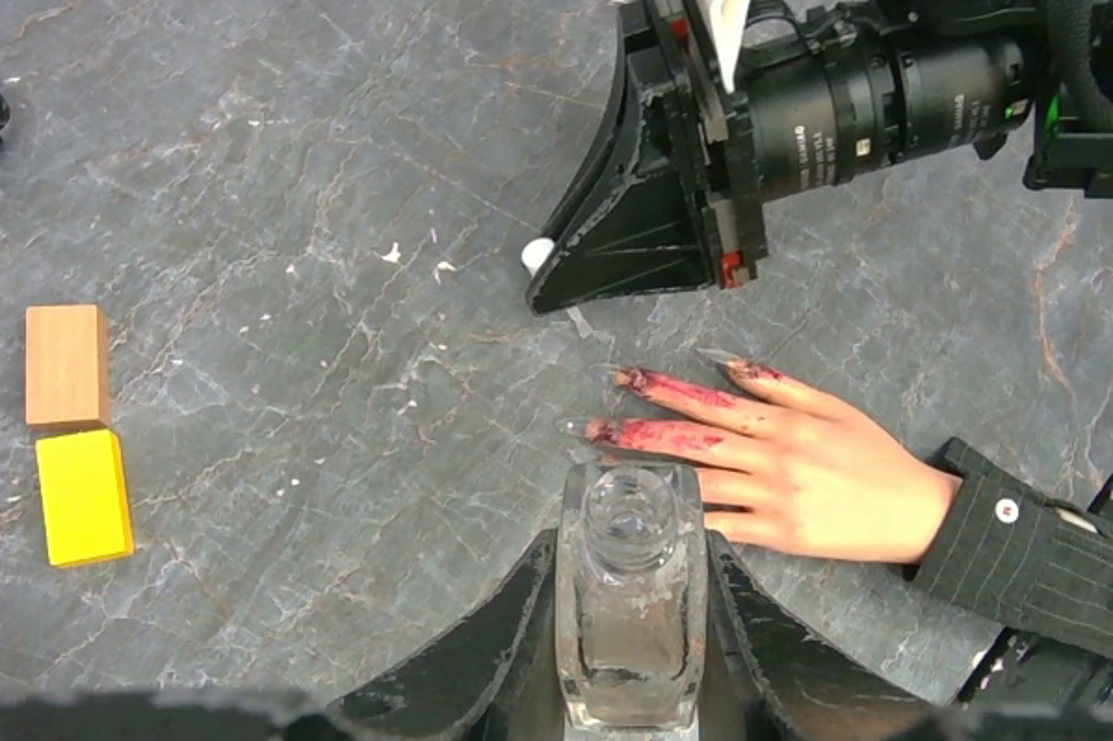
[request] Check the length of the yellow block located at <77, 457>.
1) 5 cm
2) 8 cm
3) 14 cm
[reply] 1
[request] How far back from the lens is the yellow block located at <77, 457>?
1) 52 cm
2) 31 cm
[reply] 2
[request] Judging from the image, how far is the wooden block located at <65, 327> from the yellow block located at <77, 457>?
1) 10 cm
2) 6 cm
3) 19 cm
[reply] 2
